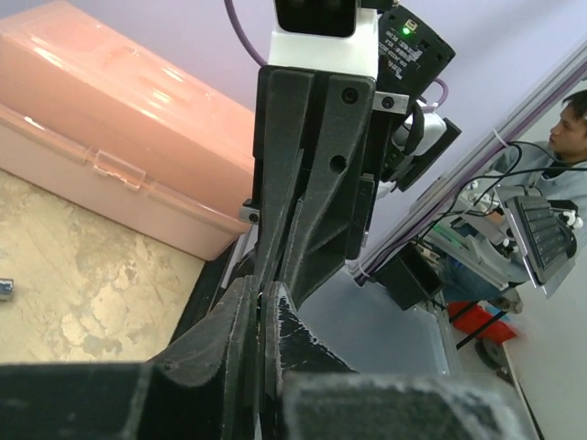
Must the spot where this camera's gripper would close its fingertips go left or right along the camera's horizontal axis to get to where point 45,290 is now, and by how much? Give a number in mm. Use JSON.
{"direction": "left", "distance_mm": 303}

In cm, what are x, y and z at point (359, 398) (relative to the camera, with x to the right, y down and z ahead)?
(0.5, 1.4, 3.2)

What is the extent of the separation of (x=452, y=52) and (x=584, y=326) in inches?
111.02

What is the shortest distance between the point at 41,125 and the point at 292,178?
1.567 feet

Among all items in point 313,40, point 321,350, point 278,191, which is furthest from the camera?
point 313,40

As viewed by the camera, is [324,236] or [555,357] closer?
[324,236]

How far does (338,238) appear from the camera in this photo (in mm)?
216

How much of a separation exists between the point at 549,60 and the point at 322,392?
813mm

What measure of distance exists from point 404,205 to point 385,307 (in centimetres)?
24.1

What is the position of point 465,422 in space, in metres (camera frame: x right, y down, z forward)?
(0.014, 0.016, 0.031)

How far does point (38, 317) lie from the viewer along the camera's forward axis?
1.511ft

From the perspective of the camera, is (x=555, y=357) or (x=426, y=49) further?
(x=555, y=357)

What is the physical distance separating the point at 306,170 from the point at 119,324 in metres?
0.433

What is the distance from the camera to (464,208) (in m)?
0.831

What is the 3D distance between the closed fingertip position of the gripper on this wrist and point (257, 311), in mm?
21

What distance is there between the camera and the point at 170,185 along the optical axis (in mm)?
573

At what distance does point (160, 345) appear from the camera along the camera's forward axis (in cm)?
52.9

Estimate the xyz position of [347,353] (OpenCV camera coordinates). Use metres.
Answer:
(0.098, 0.245, 0.724)

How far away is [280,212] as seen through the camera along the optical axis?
17.9cm

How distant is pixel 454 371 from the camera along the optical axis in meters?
0.886

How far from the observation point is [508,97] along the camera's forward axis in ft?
2.304

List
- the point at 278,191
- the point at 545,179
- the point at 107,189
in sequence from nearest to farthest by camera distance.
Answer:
the point at 278,191 → the point at 107,189 → the point at 545,179

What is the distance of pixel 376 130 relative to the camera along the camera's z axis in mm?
217

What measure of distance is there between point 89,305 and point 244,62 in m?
0.485

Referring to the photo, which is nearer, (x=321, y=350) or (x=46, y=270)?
(x=321, y=350)

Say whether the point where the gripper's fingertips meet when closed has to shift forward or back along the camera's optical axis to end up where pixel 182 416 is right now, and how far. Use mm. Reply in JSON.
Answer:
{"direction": "back", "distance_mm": 101}

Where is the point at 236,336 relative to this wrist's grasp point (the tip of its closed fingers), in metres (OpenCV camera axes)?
(-0.001, 0.001, -0.059)
